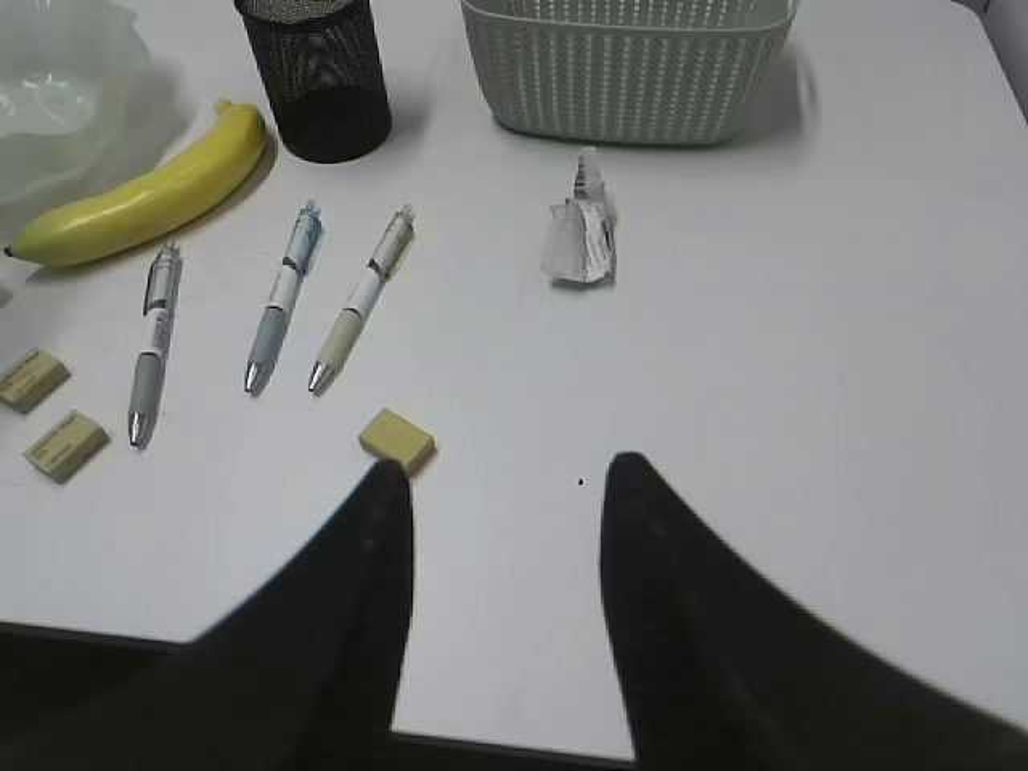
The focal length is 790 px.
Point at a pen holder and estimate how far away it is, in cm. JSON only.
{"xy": [314, 73], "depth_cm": 48.6}
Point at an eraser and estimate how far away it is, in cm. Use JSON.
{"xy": [397, 440], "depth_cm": 38.0}
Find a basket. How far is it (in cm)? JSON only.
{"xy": [627, 66], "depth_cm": 47.3}
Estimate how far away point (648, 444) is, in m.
0.386
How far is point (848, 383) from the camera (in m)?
0.405
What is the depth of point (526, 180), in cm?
51.3
